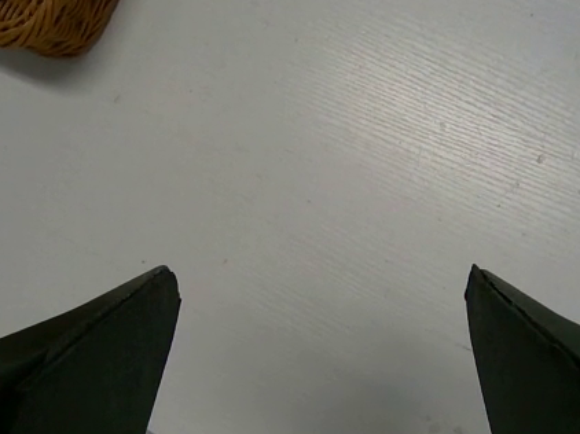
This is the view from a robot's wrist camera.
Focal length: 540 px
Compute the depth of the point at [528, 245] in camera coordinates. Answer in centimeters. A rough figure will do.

32 centimeters

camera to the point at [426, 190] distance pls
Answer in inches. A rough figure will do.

13 inches

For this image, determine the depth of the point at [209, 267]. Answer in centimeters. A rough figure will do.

38 centimeters

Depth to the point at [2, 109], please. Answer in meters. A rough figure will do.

0.43 meters

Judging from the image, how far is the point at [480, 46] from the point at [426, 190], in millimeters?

98 millimeters

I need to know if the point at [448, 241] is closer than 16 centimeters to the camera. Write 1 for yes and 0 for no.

0

